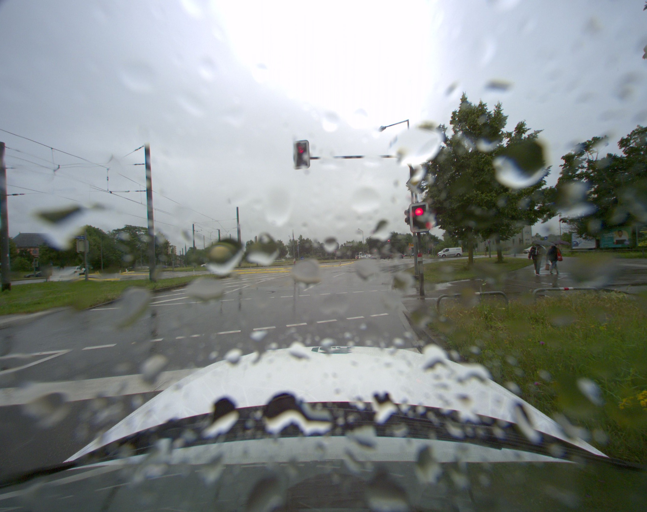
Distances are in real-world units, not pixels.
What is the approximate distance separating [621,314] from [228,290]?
1164 cm

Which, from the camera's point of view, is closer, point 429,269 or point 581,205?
point 429,269

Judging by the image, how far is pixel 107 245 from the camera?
71.8 m

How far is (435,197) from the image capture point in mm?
15731

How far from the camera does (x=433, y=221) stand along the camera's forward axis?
18083mm

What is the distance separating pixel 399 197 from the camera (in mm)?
8839

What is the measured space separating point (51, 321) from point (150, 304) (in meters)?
2.25

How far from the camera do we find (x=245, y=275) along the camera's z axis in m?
18.5

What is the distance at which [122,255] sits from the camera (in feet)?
212

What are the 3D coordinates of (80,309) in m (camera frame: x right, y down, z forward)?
(-7.62, 1.67, 7.44)

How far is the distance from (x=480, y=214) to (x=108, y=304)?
62.1 feet

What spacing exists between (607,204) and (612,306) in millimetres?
43319

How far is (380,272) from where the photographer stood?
18.7 m

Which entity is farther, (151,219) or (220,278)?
(220,278)

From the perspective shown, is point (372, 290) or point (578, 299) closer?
point (578, 299)

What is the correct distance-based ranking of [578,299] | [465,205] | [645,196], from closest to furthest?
[578,299] < [465,205] < [645,196]

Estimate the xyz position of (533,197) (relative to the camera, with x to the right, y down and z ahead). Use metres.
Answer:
(17.46, -4.78, 20.54)

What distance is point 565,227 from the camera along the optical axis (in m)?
39.1

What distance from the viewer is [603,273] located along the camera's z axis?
1085cm

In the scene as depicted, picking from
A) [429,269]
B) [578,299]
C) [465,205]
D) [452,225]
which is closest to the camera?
[578,299]

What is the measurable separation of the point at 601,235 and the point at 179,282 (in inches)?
2024

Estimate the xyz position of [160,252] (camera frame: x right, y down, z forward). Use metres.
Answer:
(-51.78, -0.60, 74.95)

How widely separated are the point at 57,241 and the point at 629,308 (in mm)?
78370
